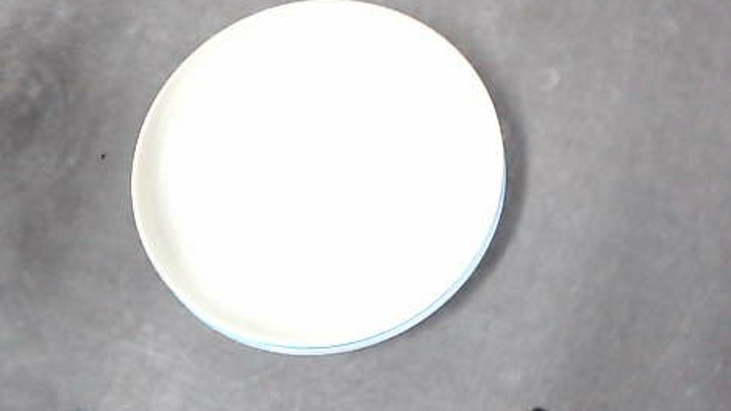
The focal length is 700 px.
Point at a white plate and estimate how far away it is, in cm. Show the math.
Pixel: (317, 166)
Edges: (188, 307), (450, 45)
Apparent span = √((450 - 188)² + (307 - 45)²) = 371 px
Actual span ≈ 20.7 cm
Distance from the camera = focal length × actual span / apparent span = 700 × 20.7 / 371 = 39.1 cm
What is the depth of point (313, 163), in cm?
41.5
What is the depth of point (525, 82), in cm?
41.2
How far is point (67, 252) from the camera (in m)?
0.43
